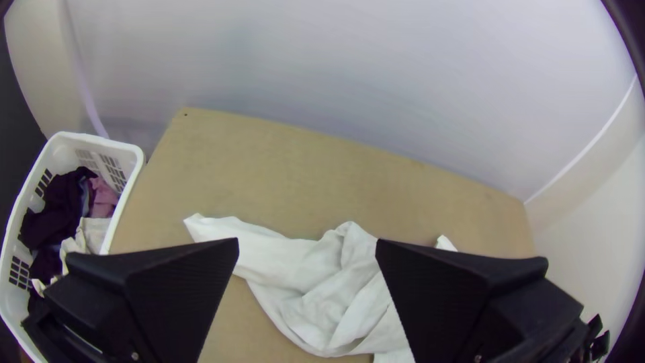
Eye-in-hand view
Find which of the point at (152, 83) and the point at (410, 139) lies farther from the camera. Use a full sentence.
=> Given the point at (152, 83) and the point at (410, 139), the farther one from the lens is the point at (410, 139).
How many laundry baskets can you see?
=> I can see one laundry basket.
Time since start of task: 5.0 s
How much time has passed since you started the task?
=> 5.0 seconds
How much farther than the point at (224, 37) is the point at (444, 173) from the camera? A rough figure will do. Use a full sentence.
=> From the viewpoint, the point at (444, 173) is farther than the point at (224, 37) by approximately 0.18 meters.
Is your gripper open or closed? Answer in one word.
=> Open
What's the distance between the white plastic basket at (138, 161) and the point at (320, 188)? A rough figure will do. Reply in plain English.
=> Straight-line distance, the white plastic basket at (138, 161) to the point at (320, 188): 0.38 meters.
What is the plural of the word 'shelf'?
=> Shelves
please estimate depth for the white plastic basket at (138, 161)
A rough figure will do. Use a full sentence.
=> The camera is separated from the white plastic basket at (138, 161) by 0.38 meters.
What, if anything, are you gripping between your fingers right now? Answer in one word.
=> Nothing
